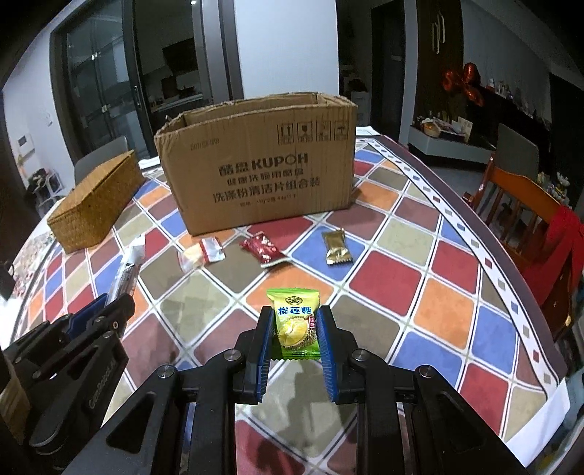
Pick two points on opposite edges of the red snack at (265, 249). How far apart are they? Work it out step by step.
Real size ~ 2.4 cm
Opposite edges: (257, 259), (272, 243)
Apparent size = sqrt((272 - 257)**2 + (259 - 243)**2) = 22 px
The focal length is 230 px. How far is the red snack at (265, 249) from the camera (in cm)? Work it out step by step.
Distance from the camera = focal length * real size / apparent size = 230 * 2.4 / 22 = 25.1 cm
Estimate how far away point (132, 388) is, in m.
0.15
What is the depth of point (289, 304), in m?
0.12
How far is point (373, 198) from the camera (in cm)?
33.5
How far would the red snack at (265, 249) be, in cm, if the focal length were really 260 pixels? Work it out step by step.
Distance from the camera = focal length * real size / apparent size = 260 * 2.4 / 22 = 28.4 cm
